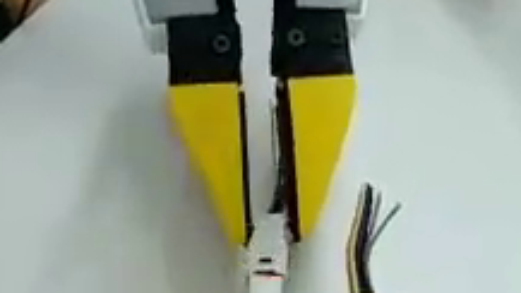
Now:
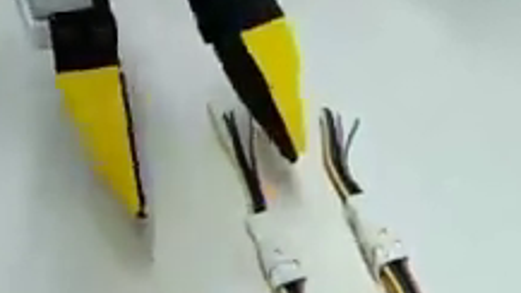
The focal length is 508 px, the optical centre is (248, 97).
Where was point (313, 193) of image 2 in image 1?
[325, 267]
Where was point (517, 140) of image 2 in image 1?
out of view
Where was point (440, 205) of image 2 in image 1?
out of view
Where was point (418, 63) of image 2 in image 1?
[480, 146]
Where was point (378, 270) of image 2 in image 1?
out of view
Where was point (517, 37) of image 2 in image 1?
out of view
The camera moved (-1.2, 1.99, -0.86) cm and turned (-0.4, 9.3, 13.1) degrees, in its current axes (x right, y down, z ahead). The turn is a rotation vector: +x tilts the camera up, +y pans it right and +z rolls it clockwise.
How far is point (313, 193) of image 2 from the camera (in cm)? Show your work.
Match in image 1: (325, 267)
Lens distortion: too large to triangulate
Estimated depth ≈ 19.2 cm
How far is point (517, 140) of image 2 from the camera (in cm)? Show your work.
Match in image 1: out of view, so can't triangulate
Estimated depth ≈ 21.1 cm
